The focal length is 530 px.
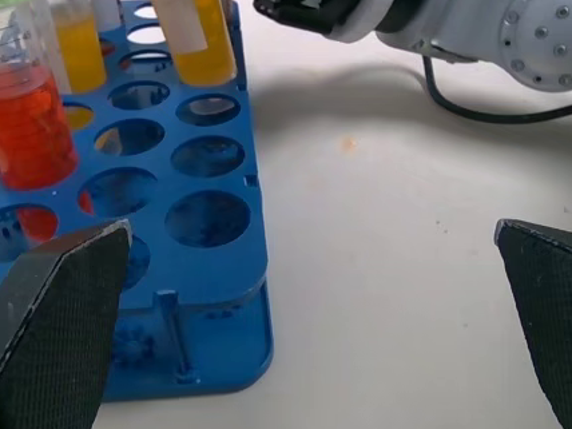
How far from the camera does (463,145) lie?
0.279m

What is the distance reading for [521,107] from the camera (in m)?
0.311

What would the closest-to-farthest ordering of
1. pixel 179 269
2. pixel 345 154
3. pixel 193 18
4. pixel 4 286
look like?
pixel 4 286, pixel 179 269, pixel 193 18, pixel 345 154

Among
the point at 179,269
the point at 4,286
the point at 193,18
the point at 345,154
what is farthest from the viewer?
the point at 345,154

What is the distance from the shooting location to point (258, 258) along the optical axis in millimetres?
157

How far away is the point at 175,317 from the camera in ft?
0.488

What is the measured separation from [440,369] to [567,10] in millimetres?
177

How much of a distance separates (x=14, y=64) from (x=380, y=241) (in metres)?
0.152

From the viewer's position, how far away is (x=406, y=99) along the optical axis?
31.5 centimetres

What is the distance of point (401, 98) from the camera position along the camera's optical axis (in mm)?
315

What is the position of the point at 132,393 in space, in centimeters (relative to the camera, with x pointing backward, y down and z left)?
(-16.5, 5.6, 4.8)

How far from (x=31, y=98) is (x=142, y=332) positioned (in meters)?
0.083

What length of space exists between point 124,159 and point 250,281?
3.03 inches

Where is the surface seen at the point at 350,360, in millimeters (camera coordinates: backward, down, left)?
(-180, 49, -22)

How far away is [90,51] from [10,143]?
77 millimetres

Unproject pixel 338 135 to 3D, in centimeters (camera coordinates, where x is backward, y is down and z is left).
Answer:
(-28.3, -4.3, -2.8)

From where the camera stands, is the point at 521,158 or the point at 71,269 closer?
the point at 71,269

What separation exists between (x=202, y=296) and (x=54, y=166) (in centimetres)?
7.7

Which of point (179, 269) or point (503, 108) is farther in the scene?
point (503, 108)

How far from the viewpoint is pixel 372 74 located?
338 millimetres

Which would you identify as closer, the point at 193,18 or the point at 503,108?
the point at 193,18

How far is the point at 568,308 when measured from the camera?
81 millimetres

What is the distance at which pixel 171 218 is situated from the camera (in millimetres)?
173
